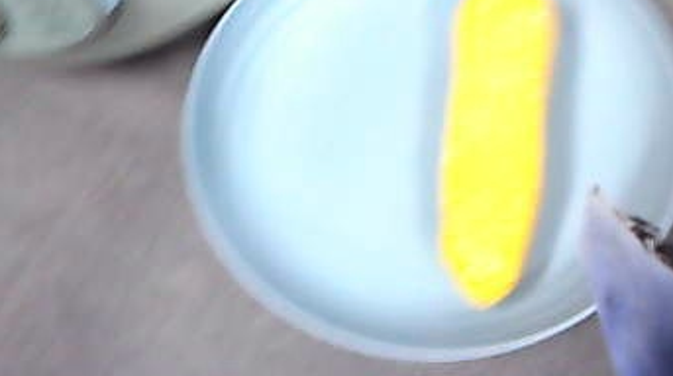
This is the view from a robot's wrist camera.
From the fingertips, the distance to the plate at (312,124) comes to 251 millimeters.
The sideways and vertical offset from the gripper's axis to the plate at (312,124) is 12 millimeters to the right and 93 millimeters down.
